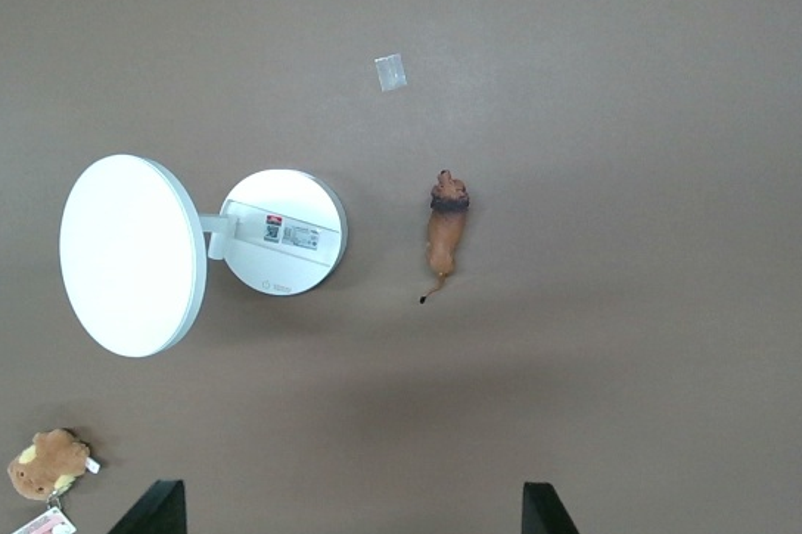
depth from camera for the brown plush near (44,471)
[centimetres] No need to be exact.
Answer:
About 58 centimetres
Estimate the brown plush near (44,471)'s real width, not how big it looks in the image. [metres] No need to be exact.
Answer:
About 0.08 metres
